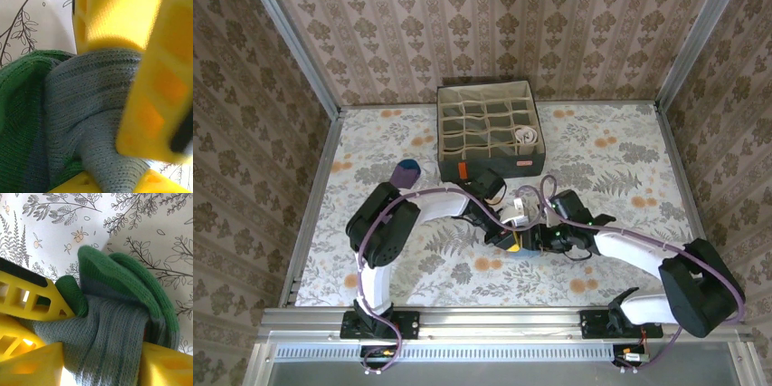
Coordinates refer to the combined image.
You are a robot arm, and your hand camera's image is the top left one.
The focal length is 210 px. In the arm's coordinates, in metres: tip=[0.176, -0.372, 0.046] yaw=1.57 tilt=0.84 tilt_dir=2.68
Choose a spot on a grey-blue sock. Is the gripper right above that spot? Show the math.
Grey-blue sock: pixel (84, 132)
Going straight down, the gripper lands at: (91, 179)
Offset right in the image ≈ -0.019 m
Offset up in the image ≈ 0.020 m
Image right, in the arm's axes = (cos(yaw), sin(yaw)) = (cos(1.57), sin(1.57)) = (0.001, 1.000)
Image up, in the arm's axes = (-sin(yaw), cos(yaw)) = (-1.000, 0.001)
Move = offset right × image right + offset up × image up = -0.019 × (0.001, 1.000) + 0.020 × (-1.000, 0.001) = (-0.020, -0.019) m
Goal = tip + move = (0.176, -0.372) + (-0.020, -0.019) = (0.156, -0.391) m
Length of the move = √((-0.020)² + (-0.019)²) = 0.028 m
Lined up (within 0.02 m)? 0.028 ≥ 0.02, so no
